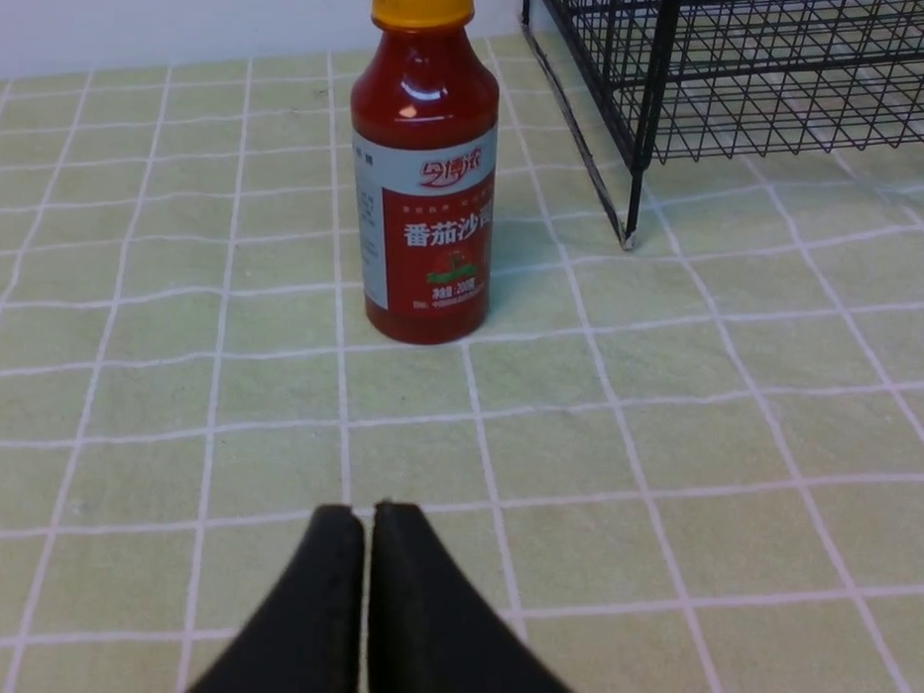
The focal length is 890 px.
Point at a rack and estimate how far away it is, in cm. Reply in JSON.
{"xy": [733, 66], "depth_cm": 50.2}
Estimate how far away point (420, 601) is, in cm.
8.9
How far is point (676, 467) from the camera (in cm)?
29.9
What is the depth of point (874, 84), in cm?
47.3
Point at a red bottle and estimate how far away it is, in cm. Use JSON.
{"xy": [424, 91], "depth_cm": 29.1}
